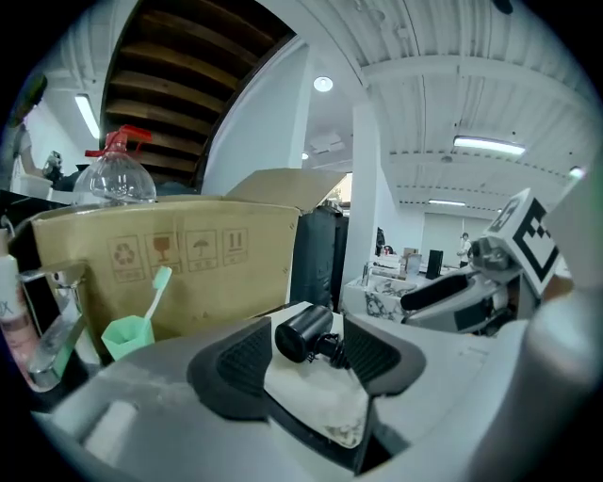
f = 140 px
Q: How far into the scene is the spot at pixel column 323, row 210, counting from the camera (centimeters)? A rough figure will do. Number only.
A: 98
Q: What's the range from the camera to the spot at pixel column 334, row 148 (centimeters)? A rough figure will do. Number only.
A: 367
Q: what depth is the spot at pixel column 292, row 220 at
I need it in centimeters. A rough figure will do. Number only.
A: 34
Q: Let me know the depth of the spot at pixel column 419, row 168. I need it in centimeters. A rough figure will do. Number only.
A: 246
